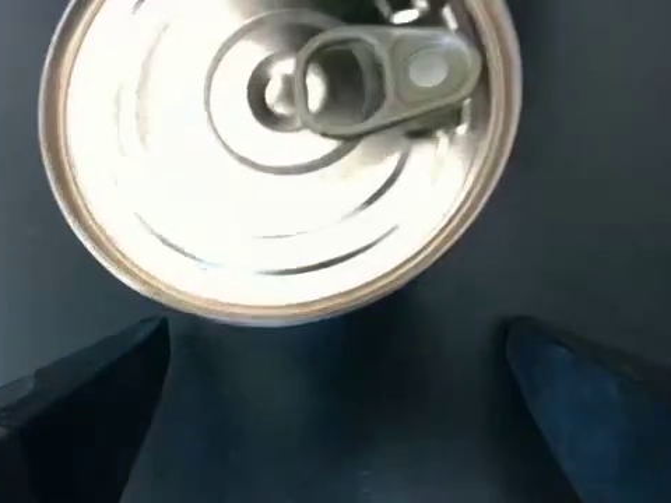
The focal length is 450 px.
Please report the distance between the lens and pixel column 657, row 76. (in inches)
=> Approximately 4.9 inches
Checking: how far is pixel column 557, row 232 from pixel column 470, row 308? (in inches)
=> Approximately 1.1 inches
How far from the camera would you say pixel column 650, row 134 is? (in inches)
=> Approximately 4.8 inches
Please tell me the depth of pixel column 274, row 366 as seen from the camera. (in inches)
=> Approximately 4.4 inches
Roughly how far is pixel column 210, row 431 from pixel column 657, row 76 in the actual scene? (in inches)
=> Approximately 5.8 inches
